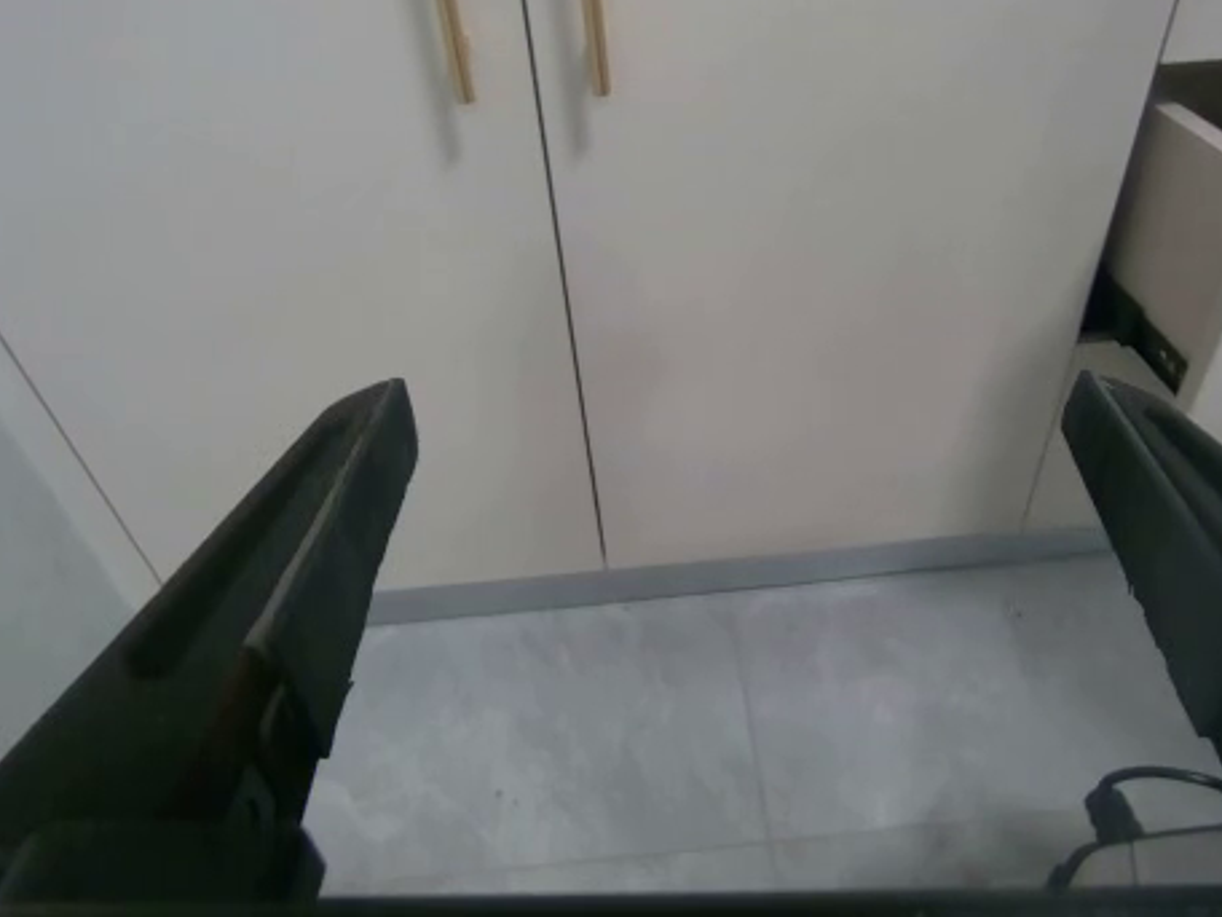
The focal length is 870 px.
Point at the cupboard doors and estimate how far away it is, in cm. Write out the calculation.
Location: (845, 221)
Endpoints: (569, 258), (1094, 258)
Span in pixels = 1094 - 569 = 525 px
True span ≈ 41.0 cm
Depth = focal length · true span / span in pixels = 870 · 41.0 / 525 = 67.9 cm
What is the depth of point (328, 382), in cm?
67.5
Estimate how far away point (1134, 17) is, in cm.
56.4
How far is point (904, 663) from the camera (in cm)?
89.5
